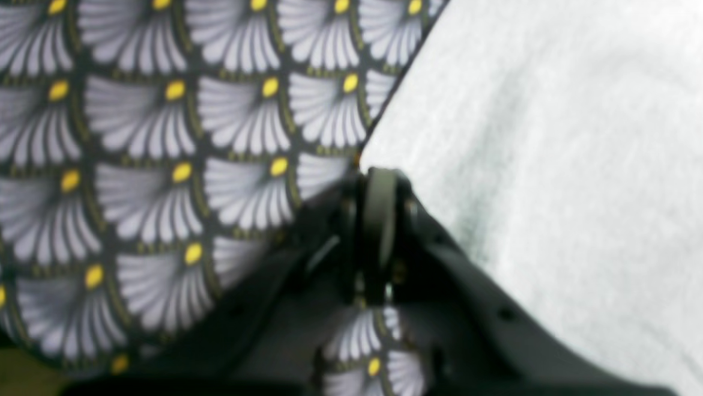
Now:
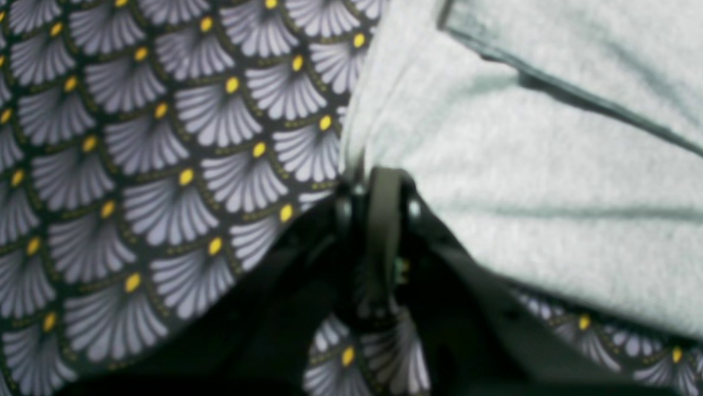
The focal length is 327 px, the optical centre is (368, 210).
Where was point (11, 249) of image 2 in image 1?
out of view
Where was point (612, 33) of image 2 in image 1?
out of view
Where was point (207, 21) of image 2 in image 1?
out of view
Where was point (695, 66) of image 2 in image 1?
out of view
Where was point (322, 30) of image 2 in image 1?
out of view
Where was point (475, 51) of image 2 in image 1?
out of view
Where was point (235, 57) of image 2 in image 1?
out of view
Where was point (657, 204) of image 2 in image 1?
out of view
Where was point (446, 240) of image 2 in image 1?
on the gripper
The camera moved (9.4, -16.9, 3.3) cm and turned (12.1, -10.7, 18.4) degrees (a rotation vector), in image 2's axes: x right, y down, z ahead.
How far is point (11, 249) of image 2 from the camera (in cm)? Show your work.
Match in image 1: out of view, so can't triangulate
Estimated depth: about 11.3 cm
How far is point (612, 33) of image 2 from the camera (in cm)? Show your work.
Match in image 1: out of view, so can't triangulate
Estimated depth: about 13.4 cm
